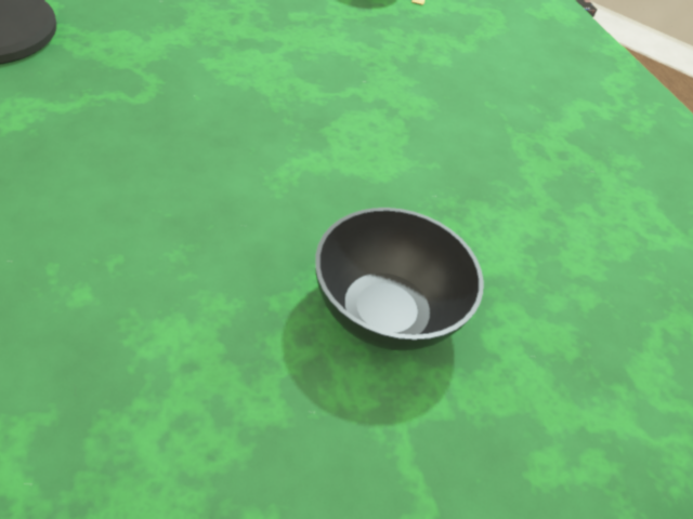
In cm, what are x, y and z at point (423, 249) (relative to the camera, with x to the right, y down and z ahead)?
(6.0, -0.8, 53.6)

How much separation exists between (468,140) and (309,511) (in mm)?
404

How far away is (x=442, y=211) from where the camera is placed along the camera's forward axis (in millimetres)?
607

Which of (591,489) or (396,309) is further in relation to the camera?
(396,309)

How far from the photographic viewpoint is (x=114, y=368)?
0.46 m

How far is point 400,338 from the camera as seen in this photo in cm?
44.9

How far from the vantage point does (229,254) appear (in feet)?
1.76

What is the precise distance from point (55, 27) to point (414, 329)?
0.47m

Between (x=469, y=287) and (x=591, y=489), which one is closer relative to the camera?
(x=591, y=489)

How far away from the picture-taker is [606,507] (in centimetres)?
44.6

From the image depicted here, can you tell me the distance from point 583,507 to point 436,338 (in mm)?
140

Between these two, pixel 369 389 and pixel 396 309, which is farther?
pixel 396 309

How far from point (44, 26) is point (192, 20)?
152mm

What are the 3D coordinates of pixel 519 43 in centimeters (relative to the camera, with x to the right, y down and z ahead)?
(20.4, -25.5, 82.1)

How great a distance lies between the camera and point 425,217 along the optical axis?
0.53 m

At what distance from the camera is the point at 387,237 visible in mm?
538

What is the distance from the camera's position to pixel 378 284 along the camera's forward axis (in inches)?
21.05
